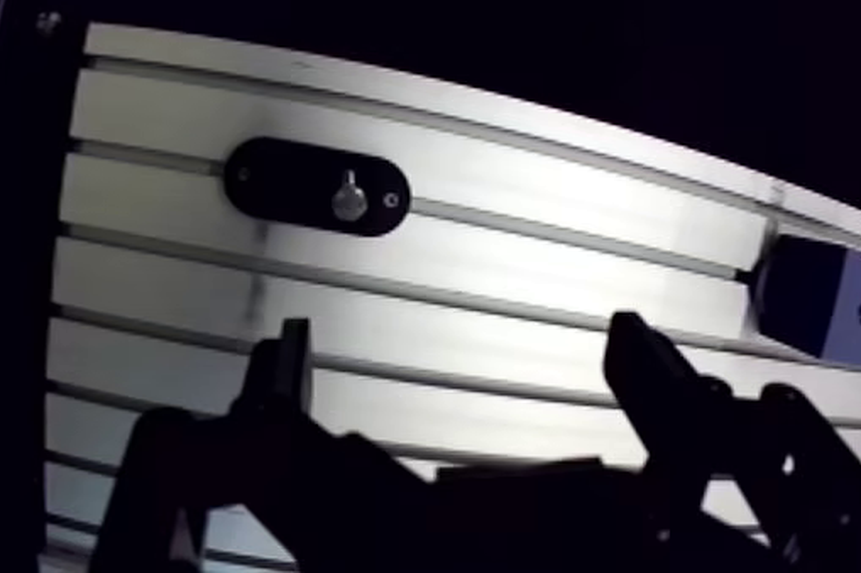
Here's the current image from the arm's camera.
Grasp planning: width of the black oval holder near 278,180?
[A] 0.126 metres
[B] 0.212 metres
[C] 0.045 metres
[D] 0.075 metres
C
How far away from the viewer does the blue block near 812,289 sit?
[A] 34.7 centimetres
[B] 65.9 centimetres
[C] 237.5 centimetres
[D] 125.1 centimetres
A
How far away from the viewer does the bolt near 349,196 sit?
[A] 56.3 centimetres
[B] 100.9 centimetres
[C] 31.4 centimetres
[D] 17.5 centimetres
C
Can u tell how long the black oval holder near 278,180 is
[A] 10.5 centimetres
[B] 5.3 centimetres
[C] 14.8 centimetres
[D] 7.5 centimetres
A
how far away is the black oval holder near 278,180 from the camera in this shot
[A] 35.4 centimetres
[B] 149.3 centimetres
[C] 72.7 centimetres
A
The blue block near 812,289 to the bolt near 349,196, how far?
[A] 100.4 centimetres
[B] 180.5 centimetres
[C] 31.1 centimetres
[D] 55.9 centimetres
C
